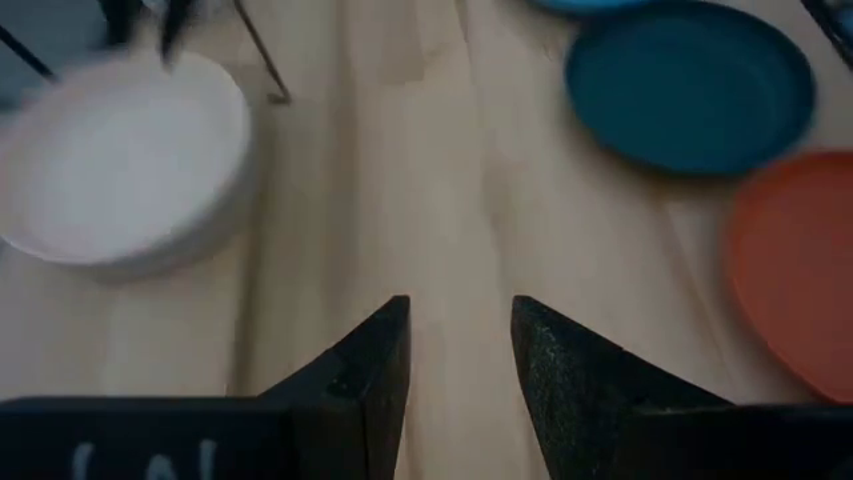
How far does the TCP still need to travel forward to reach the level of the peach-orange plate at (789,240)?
Around 0.204 m.

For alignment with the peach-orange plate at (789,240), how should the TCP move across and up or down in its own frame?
Right: 0.257 m and down: 0.051 m.

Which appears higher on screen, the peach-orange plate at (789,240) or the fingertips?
The peach-orange plate at (789,240).

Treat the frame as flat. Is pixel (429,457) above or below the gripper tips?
Below.

